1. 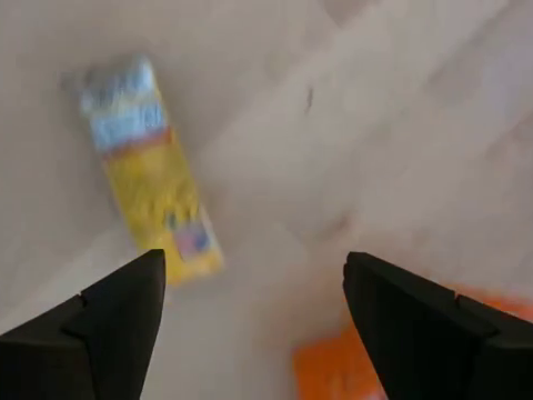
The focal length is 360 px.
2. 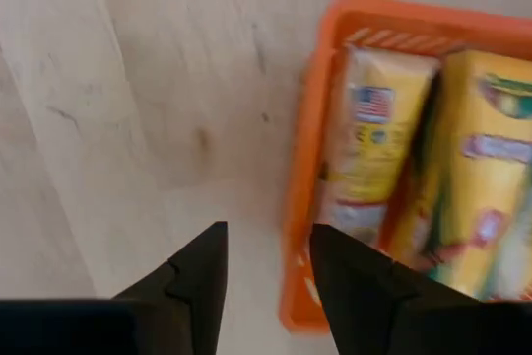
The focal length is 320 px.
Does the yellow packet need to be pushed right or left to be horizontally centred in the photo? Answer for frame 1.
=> Right.
